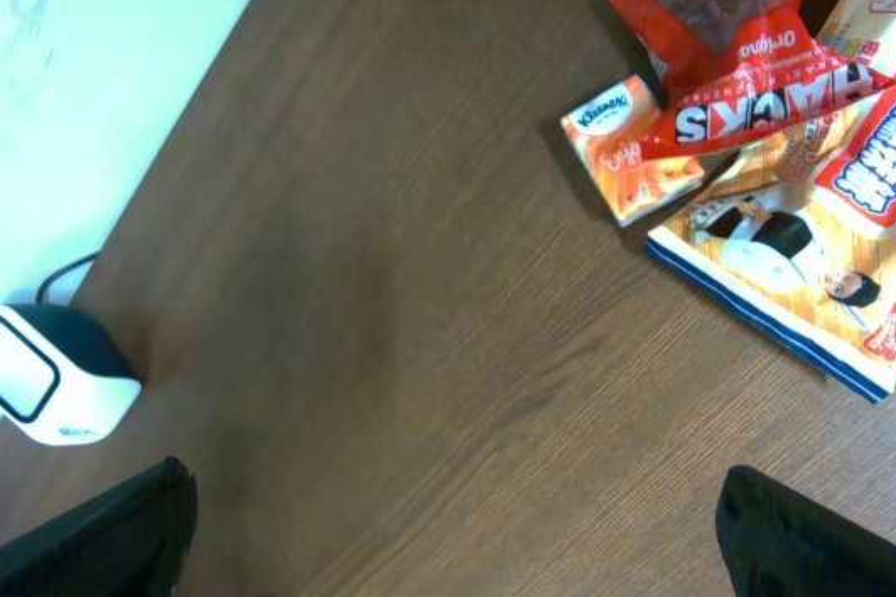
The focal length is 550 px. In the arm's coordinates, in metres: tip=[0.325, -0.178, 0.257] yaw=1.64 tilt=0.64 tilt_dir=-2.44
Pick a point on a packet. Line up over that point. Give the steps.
Packet: at (817, 231)
Spot straight below the gripper: (628, 378)
Error right in the picture ≈ 0.095 m
Error up in the picture ≈ 0.077 m
Picture right, in the arm's axes = (cos(yaw), sin(yaw)) = (cos(1.64), sin(1.64)) = (-0.069, 0.998)
Picture up, in the arm's axes = (-sin(yaw), cos(yaw)) = (-0.998, -0.069)
Move = error right × picture right + error up × picture up = 0.095 × (-0.069, 0.998) + 0.077 × (-0.998, -0.069) = (-0.083, 0.089) m
Target = tip + move = (0.325, -0.178) + (-0.083, 0.089) = (0.242, -0.089) m
Length of the move = √((-0.083)² + 0.089²) = 0.122 m
Lined up to begin with (within 0.02 m)? 0.122 ≥ 0.02, so no
